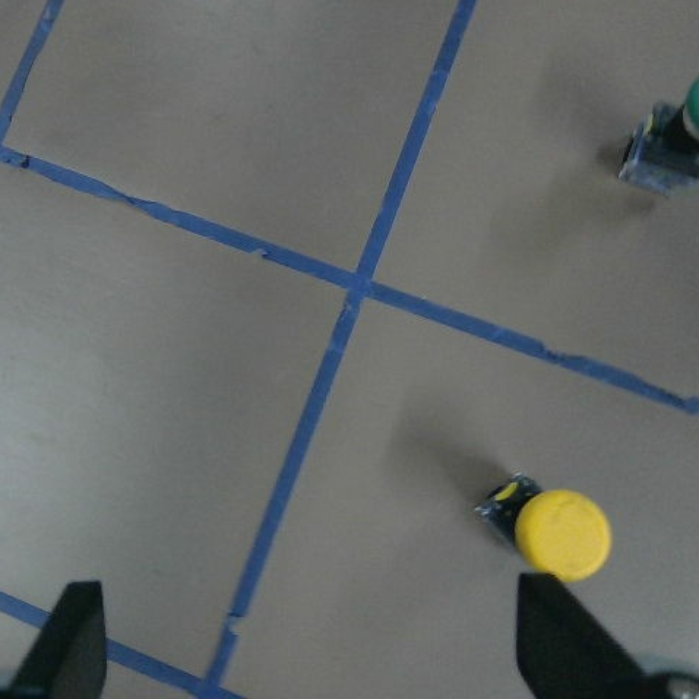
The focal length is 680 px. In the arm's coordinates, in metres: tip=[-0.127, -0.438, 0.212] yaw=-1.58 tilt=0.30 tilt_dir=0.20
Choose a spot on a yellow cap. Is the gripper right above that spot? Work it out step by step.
Yellow cap: pixel (563, 530)
Going straight down, the gripper lands at: (307, 525)
Offset right in the image ~ 0.111 m
Offset up in the image ~ 0.001 m
Image right, in the arm's axes = (cos(yaw), sin(yaw)) = (cos(-1.58), sin(-1.58)) = (-0.009, -1.000)
Image up, in the arm's axes = (-sin(yaw), cos(yaw)) = (1.000, -0.009)
Move = offset right * image right + offset up * image up = 0.111 * (-0.009, -1.000) + 0.001 * (1.000, -0.009) = (0.000, -0.111) m
Goal = tip + move = (-0.127, -0.438) + (0.000, -0.111) = (-0.127, -0.549) m
Distance to move = sqrt(0.000**2 + (-0.111)**2) = 0.111 m
Lined up (within 0.02 m)? 0.111 >= 0.02, so no
